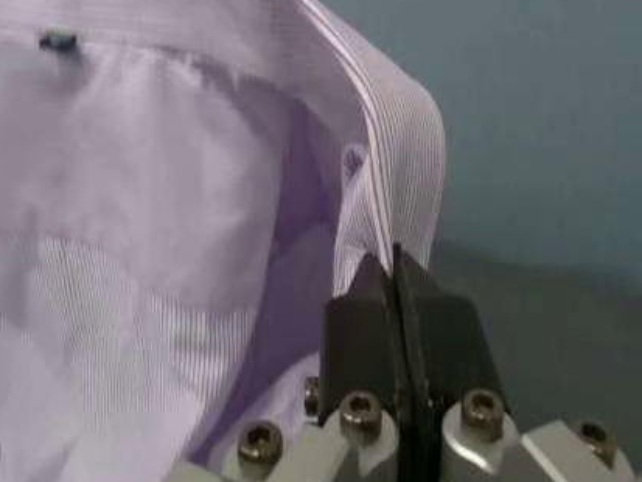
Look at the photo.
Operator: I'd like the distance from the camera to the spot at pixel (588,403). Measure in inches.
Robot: About 16.0 in
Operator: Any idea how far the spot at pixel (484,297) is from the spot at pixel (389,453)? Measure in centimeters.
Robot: About 41.7 cm
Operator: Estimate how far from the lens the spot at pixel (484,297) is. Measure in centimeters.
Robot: About 47.8 cm
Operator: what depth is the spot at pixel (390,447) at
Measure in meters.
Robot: About 0.088 m
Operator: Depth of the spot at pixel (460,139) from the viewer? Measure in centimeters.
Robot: About 45.8 cm
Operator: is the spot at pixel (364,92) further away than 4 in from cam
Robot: Yes
